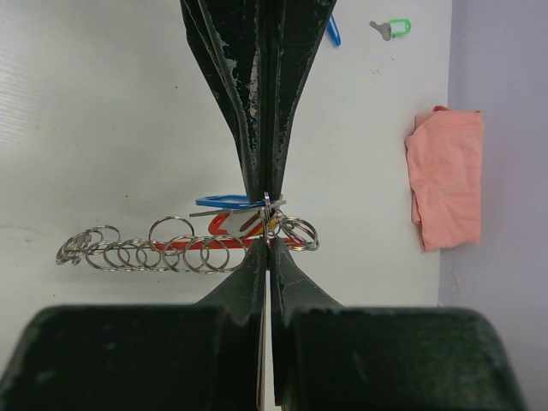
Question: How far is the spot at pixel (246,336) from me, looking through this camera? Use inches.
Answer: About 1.8 inches.

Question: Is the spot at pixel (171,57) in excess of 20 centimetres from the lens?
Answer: Yes.

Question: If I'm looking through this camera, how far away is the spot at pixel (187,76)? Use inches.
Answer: About 12.0 inches.

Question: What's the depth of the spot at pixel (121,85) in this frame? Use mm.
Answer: About 268 millimetres.

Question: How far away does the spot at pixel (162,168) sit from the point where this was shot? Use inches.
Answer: About 11.3 inches.

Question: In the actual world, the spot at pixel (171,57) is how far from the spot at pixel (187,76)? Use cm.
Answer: About 2.0 centimetres.

